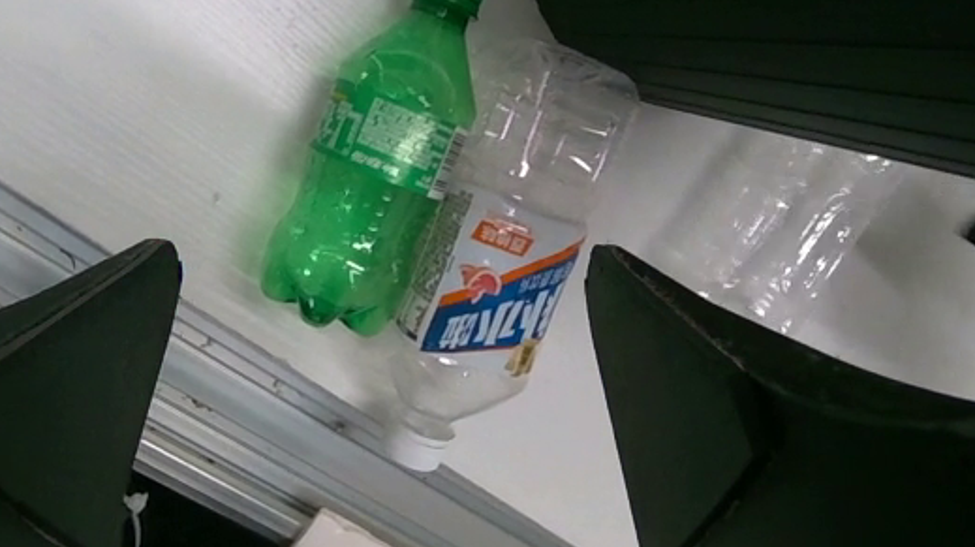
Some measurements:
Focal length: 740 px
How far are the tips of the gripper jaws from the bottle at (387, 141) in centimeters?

14.4 centimetres.

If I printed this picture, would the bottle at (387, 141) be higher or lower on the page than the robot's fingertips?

Higher.

